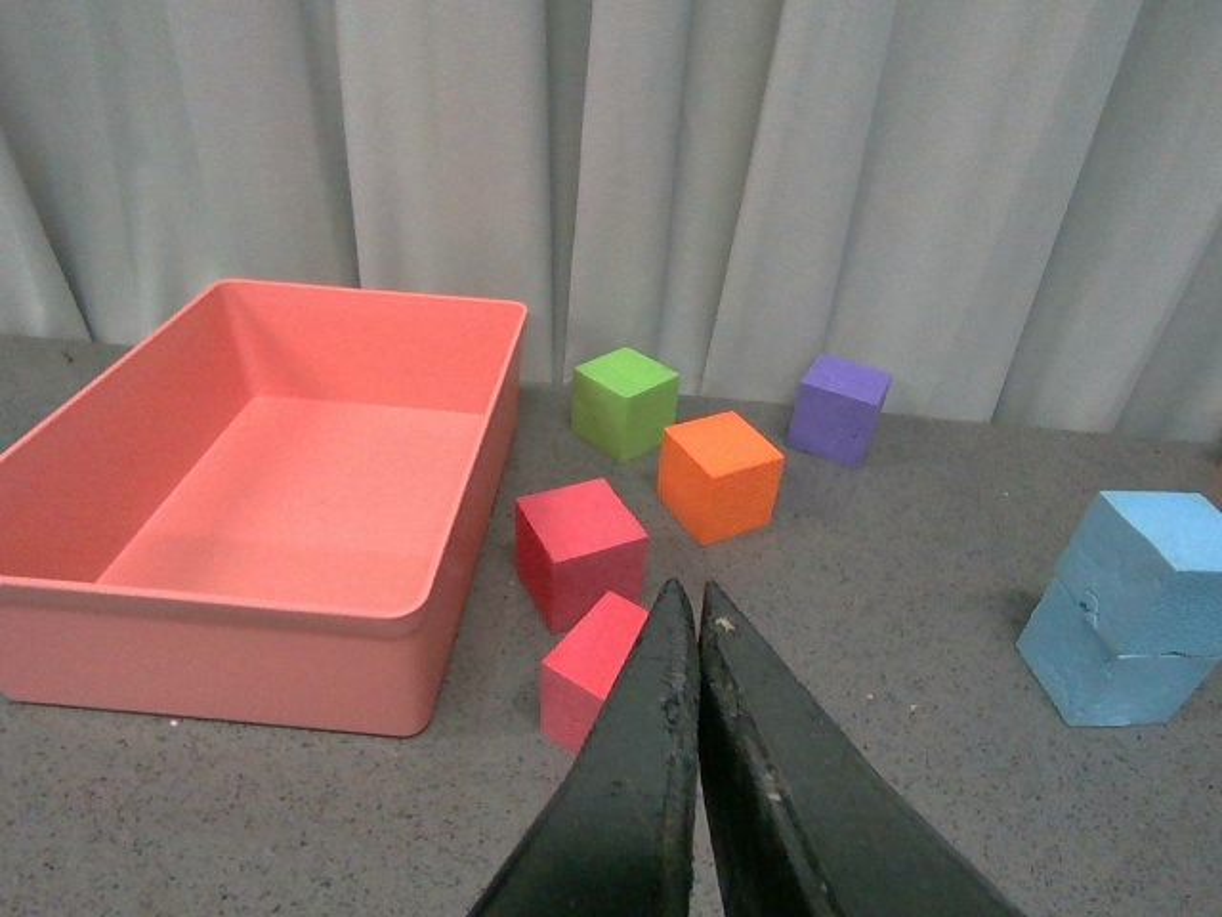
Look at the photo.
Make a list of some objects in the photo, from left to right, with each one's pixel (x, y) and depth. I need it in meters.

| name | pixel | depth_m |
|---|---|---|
| pink plastic bin | [275, 507] | 0.530 |
| red cube | [579, 543] | 0.429 |
| red cube | [579, 673] | 0.355 |
| green cube | [623, 402] | 0.570 |
| orange cube | [718, 476] | 0.493 |
| purple cube | [839, 402] | 0.593 |
| white curtain | [1011, 211] | 0.580 |
| light blue cube | [1089, 682] | 0.405 |
| light blue cube | [1144, 570] | 0.366 |

